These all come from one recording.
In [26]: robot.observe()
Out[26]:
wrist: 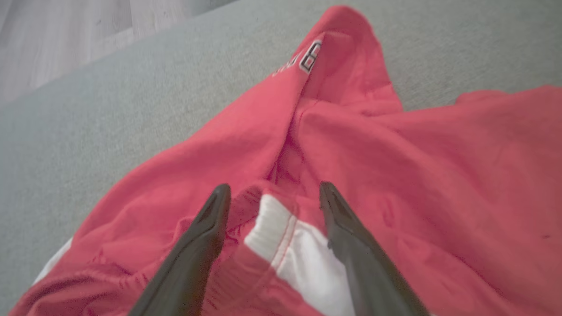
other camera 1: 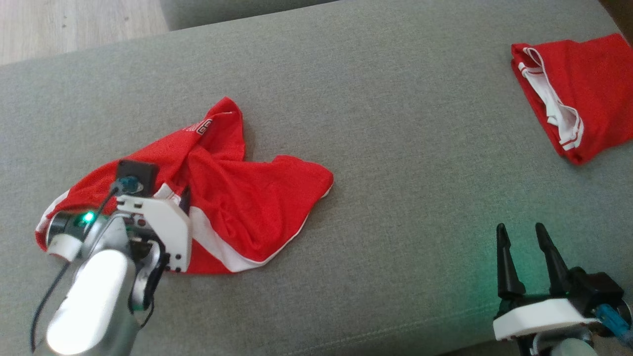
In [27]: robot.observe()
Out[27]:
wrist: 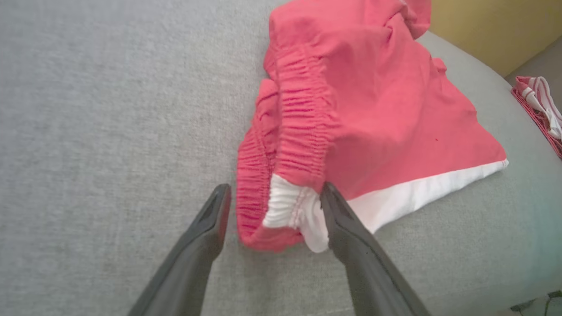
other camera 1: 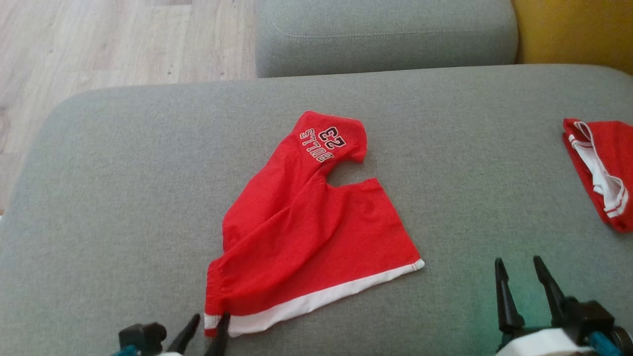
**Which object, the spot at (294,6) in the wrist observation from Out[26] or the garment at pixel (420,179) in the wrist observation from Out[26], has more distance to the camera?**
The spot at (294,6) in the wrist observation from Out[26].

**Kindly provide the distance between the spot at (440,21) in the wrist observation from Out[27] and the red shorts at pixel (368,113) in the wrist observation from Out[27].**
82.0cm.

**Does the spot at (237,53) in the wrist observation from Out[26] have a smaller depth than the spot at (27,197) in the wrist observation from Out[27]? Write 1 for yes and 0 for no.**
0

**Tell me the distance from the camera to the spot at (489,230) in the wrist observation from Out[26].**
10.5cm.

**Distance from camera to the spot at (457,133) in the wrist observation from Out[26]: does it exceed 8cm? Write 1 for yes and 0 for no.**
1

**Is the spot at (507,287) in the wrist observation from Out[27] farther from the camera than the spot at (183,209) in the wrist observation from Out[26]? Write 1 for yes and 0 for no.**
1

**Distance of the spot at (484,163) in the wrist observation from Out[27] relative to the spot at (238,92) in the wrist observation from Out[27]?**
25.1cm.

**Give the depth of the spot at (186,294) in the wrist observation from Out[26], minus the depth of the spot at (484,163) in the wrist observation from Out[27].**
-17.3cm.

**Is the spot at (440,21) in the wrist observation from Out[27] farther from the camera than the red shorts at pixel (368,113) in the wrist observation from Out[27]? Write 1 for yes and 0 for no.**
1

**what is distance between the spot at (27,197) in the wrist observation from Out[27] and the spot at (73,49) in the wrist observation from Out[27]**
8.6cm.

